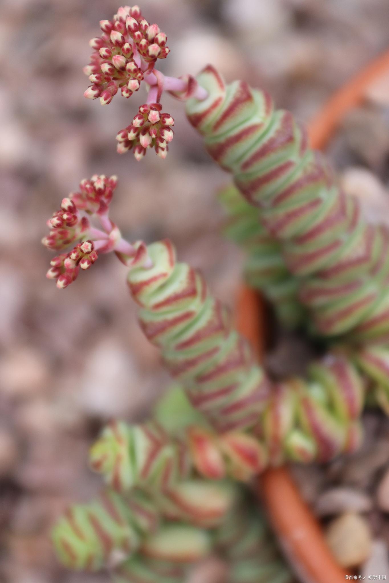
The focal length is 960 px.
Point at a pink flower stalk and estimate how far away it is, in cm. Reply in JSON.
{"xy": [84, 230], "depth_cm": 21.4}
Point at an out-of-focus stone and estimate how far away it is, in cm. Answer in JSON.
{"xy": [342, 502], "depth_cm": 26.4}
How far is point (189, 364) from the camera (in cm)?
23.6
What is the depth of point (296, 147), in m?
0.230
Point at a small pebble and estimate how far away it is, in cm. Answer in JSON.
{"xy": [349, 539], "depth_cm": 25.9}
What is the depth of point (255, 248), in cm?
27.3
